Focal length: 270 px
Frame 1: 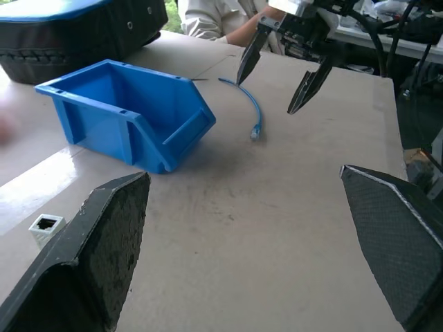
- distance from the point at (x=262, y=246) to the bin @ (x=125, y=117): 0.180 metres
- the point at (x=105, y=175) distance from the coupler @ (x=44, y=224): 0.110 metres
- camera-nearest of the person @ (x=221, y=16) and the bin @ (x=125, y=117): the bin
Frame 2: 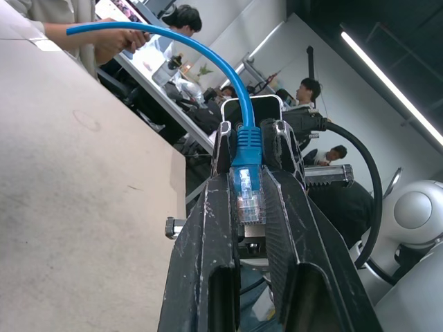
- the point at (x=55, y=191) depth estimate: 0.300 metres
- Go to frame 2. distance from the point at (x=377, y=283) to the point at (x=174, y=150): 0.552 metres
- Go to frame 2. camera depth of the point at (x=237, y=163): 0.098 metres
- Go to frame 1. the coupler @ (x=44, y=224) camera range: 0.211 metres
